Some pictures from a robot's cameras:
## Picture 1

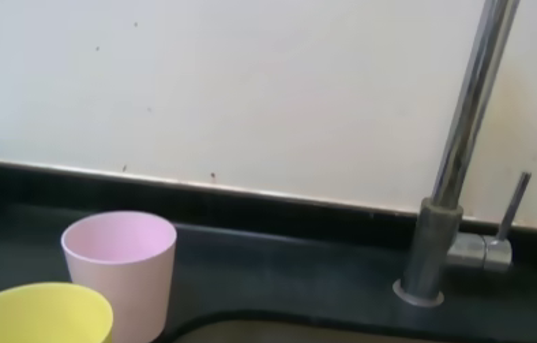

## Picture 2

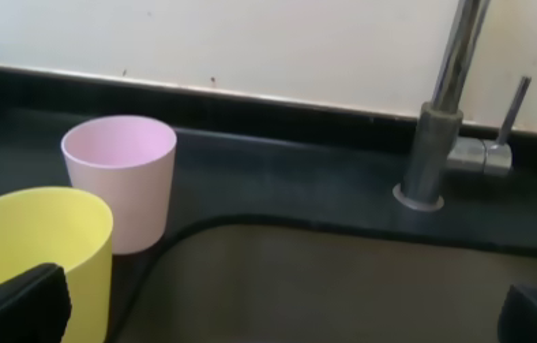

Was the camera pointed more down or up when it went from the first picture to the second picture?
down
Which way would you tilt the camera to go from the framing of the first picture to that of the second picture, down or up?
down
